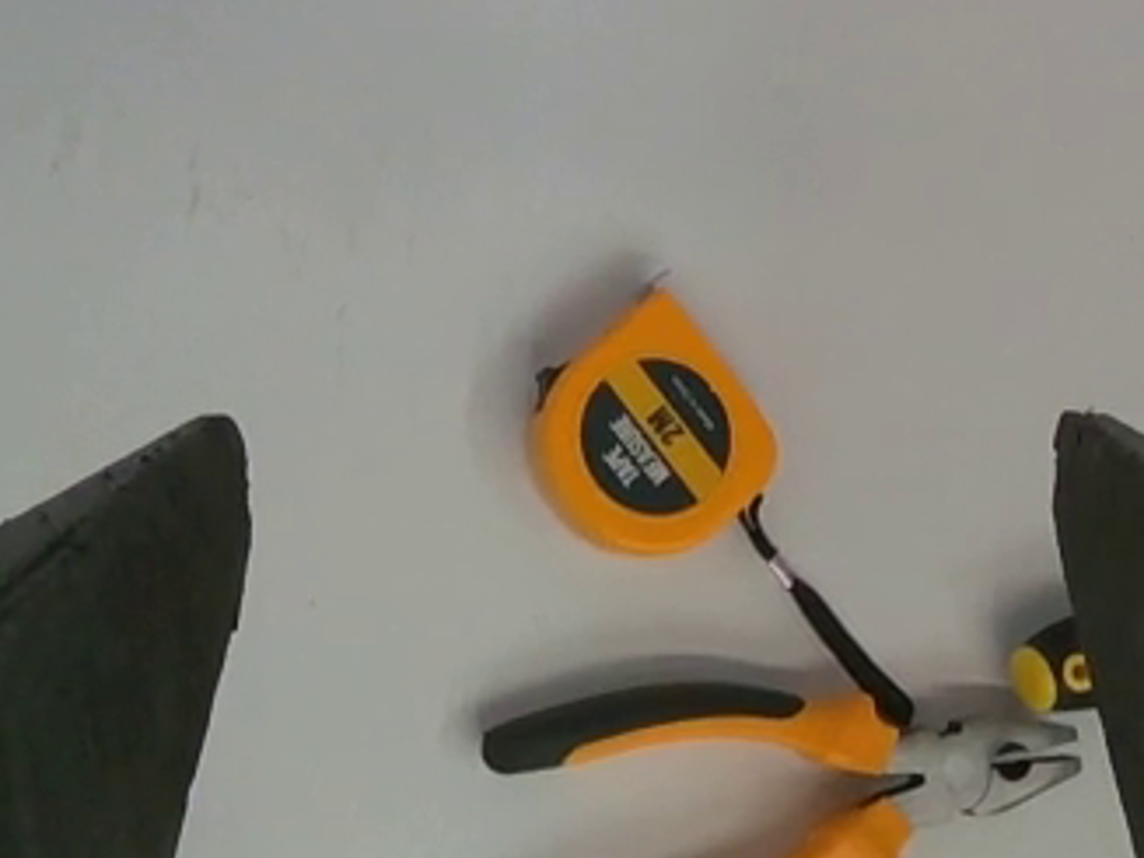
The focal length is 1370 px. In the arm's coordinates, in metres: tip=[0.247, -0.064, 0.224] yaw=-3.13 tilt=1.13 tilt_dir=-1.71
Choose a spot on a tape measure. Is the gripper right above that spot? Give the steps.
Tape measure: at (652, 446)
Where the gripper would land: (413, 542)
Offset right in the image ~ 0.058 m
Offset up in the image ~ 0.024 m
Image right, in the arm's axes = (cos(yaw), sin(yaw)) = (cos(-3.13), sin(-3.13)) = (-1.000, -0.012)
Image up, in the arm's axes = (-sin(yaw), cos(yaw)) = (0.012, -1.000)
Move = offset right * image right + offset up * image up = 0.058 * (-1.000, -0.012) + 0.024 * (0.012, -1.000) = (-0.058, -0.025) m
New position = tip + move = (0.247, -0.064) + (-0.058, -0.025) = (0.189, -0.089) m
Length of the move = sqrt((-0.058)**2 + (-0.025)**2) = 0.063 m
Lined up (within 0.02 m)? 0.063 >= 0.02, so no
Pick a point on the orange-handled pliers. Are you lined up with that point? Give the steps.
Orange-handled pliers: at (974, 768)
Where the gripper would land: (413, 542)
Offset right in the image ~ 0.150 m
Offset up in the image ~ -0.060 m
Image right, in the arm's axes = (cos(yaw), sin(yaw)) = (cos(-3.13), sin(-3.13)) = (-1.000, -0.012)
Image up, in the arm's axes = (-sin(yaw), cos(yaw)) = (0.012, -1.000)
Move = offset right * image right + offset up * image up = 0.150 * (-1.000, -0.012) + (-0.060) * (0.012, -1.000) = (-0.151, 0.058) m
New position = tip + move = (0.247, -0.064) + (-0.151, 0.058) = (0.096, -0.006) m
Length of the move = sqrt((-0.151)**2 + 0.058**2) = 0.162 m
Lined up (within 0.02 m)? 0.162 >= 0.02, so no
